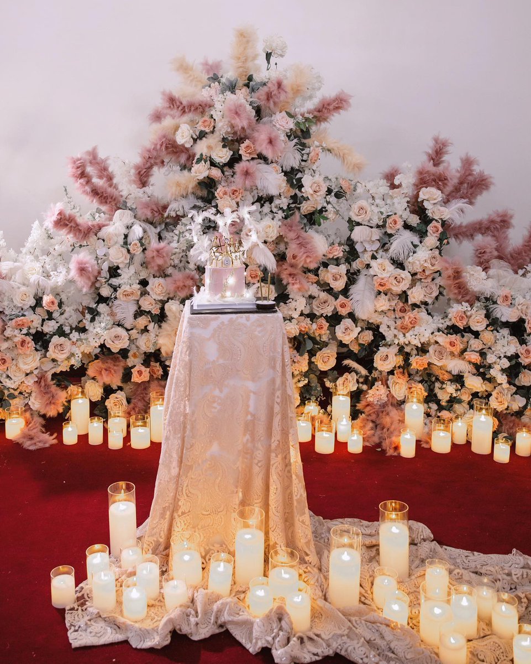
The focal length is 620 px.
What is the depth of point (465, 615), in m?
2.150
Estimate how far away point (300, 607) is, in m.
2.191
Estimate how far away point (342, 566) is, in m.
2.340
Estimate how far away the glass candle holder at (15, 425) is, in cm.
397.5
